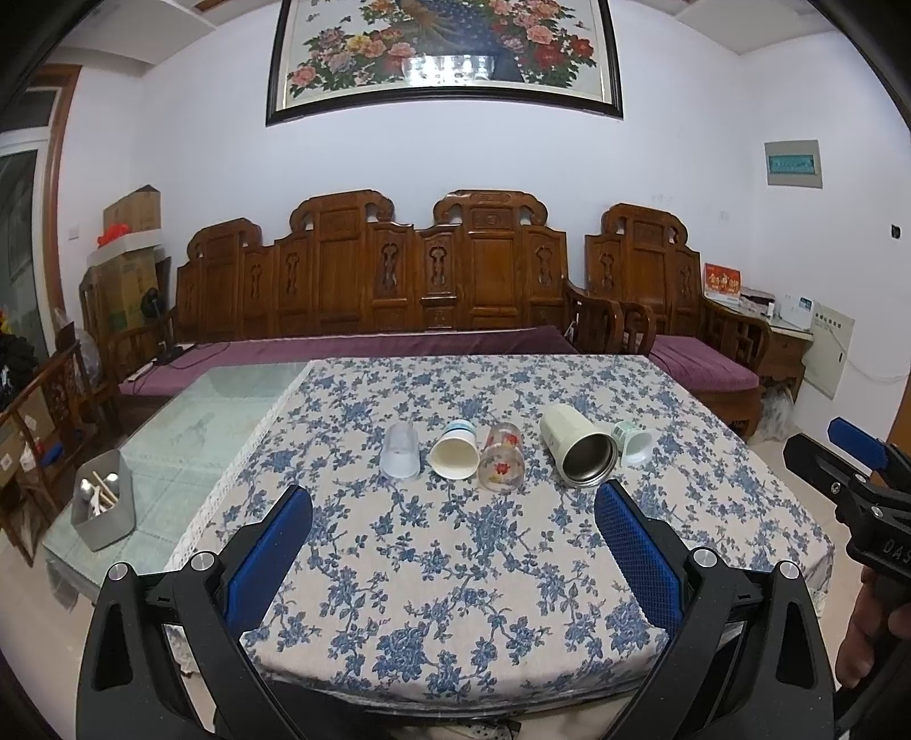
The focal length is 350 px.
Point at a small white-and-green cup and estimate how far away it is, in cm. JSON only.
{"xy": [632, 441], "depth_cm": 51.0}
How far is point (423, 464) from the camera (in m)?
0.536
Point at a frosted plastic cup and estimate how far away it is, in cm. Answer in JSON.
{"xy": [399, 453], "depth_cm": 49.3}
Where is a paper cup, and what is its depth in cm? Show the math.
Position in the image: (454, 449)
Opposite edges: (439, 438), (477, 465)
Size in the image = √((477 − 439)² + (465 − 438)²) = 47 px
Actual size ≈ 6.8 cm
Distance = focal length × actual size / size in the image = 350 × 6.8 / 47 = 50.6 cm
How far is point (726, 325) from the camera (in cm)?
129.0
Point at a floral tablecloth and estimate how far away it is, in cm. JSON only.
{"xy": [455, 569], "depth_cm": 35.7}
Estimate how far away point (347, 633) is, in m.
0.276
